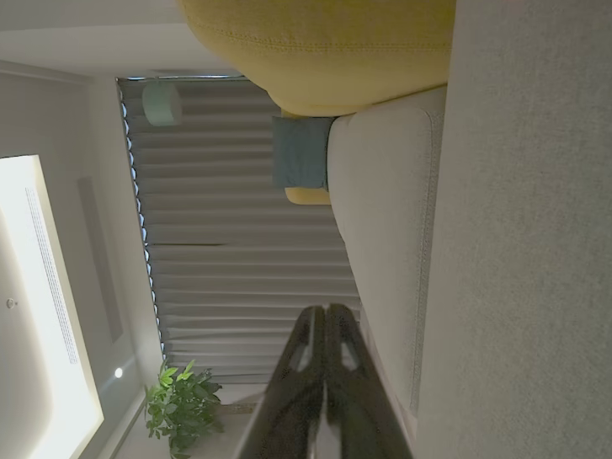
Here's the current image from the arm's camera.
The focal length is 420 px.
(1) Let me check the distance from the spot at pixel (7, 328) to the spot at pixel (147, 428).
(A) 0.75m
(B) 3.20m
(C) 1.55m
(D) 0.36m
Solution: C
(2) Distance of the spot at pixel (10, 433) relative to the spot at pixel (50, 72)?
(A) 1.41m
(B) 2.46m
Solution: B
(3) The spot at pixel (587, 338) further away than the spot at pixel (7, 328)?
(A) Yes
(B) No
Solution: B
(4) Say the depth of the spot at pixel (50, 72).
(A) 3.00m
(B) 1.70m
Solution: A
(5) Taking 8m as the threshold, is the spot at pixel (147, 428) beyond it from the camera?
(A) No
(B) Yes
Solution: A
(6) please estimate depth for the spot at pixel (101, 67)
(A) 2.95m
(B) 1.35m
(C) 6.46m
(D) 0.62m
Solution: A
